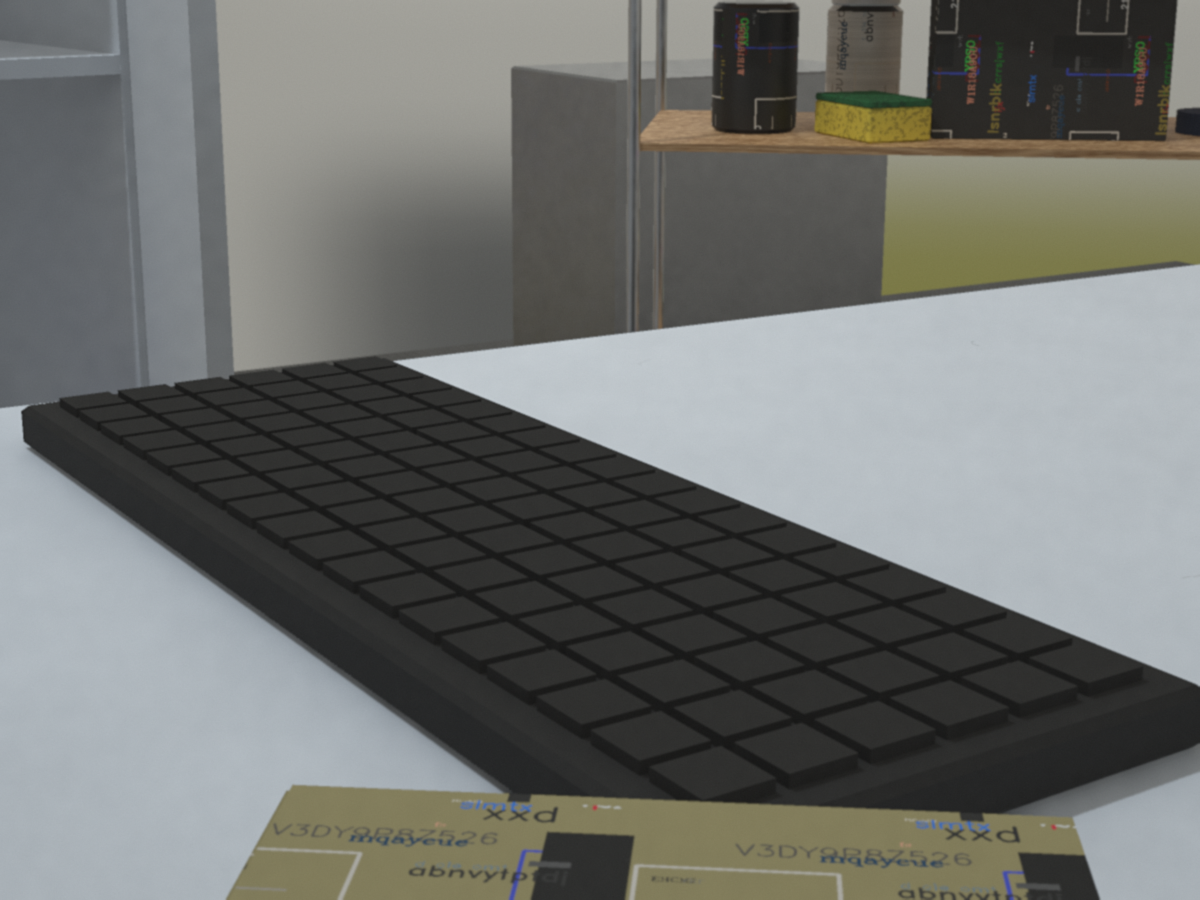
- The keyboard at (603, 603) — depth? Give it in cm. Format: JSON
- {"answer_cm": 41.7}
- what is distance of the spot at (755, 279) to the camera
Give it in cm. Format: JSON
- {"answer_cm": 308.8}
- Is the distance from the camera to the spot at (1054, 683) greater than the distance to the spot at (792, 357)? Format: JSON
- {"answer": false}
